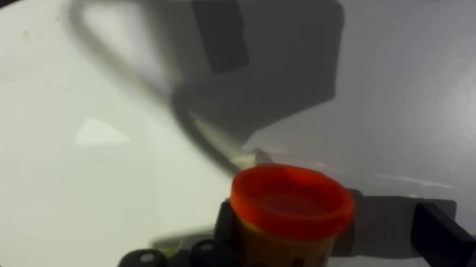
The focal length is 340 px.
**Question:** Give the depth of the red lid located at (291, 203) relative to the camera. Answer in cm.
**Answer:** ~14.9 centimeters

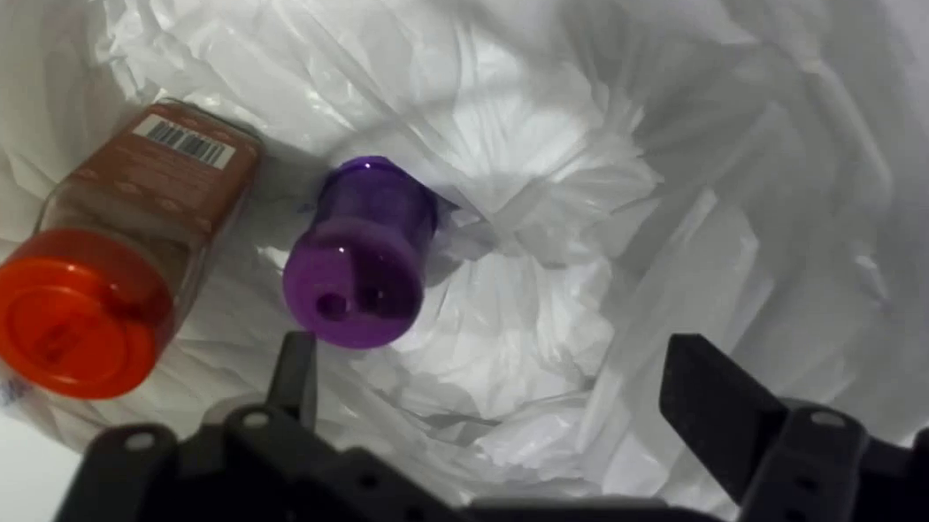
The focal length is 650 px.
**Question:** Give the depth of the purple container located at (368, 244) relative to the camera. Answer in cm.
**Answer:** ~19.2 centimeters

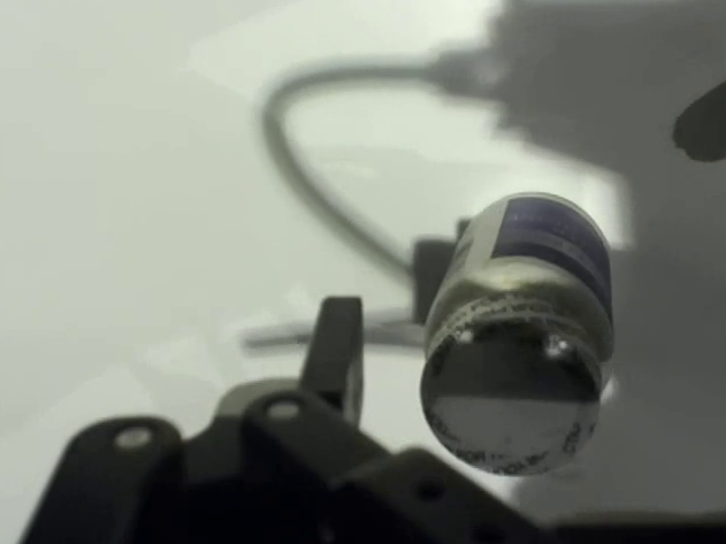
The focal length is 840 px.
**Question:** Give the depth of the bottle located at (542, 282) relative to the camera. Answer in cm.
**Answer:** ~19.9 centimeters

